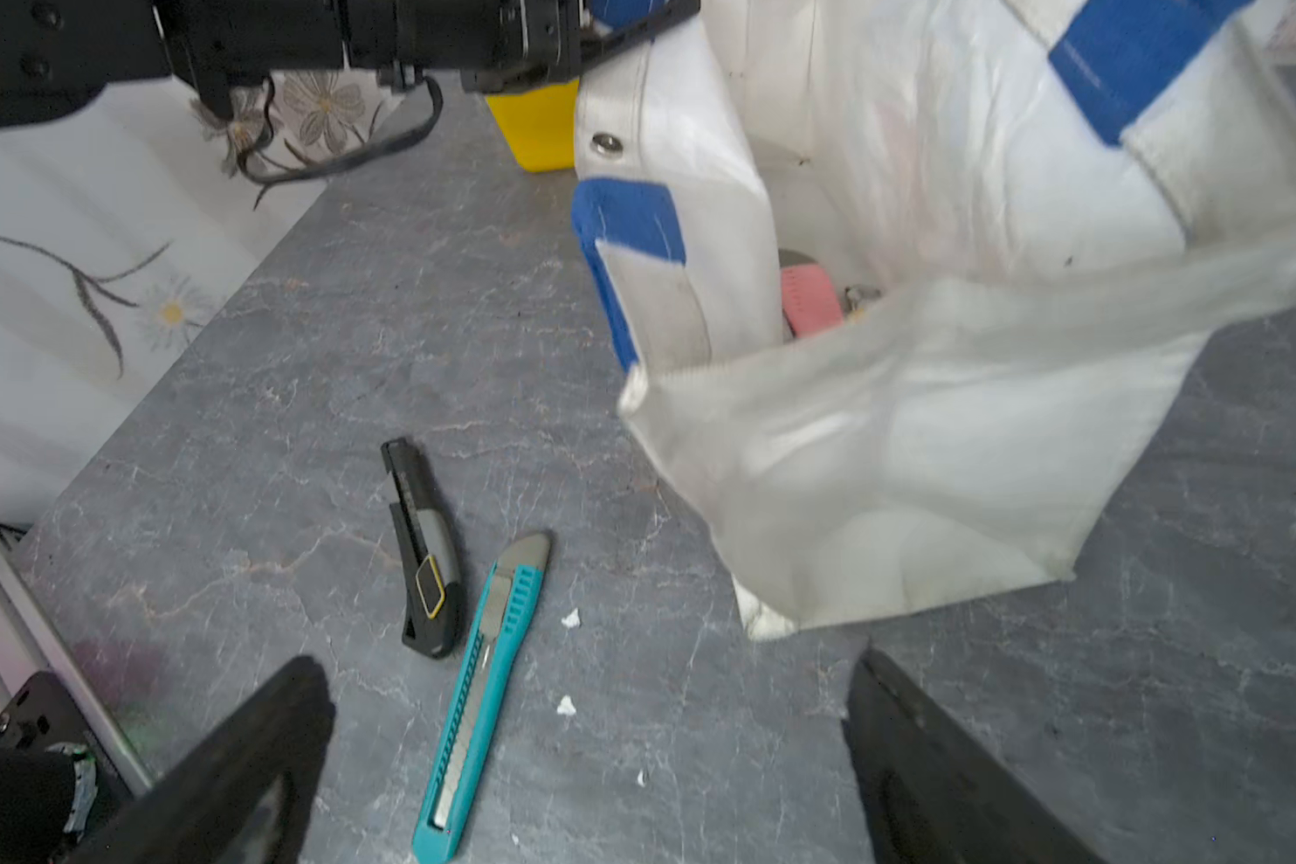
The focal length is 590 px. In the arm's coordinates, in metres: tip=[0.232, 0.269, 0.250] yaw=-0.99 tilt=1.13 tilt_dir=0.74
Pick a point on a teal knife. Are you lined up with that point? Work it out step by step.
Teal knife: at (520, 571)
Where the gripper would land, going straight down: (747, 787)
Error right in the image ≈ -0.114 m
Error up in the image ≈ 0.100 m
Image right, in the arm's axes = (cos(yaw), sin(yaw)) = (cos(-0.99), sin(-0.99)) = (0.549, -0.836)
Image up, in the arm's axes = (-sin(yaw), cos(yaw)) = (0.836, 0.549)
Move = error right × image right + error up × image up = -0.114 × (0.549, -0.836) + 0.100 × (0.836, 0.549) = (0.021, 0.150) m
Target = tip + move = (0.232, 0.269) + (0.021, 0.150) = (0.253, 0.419) m
Distance to move = √(0.021² + 0.150²) = 0.151 m
Lined up (within 0.02 m)? 0.151 ≥ 0.02, so no
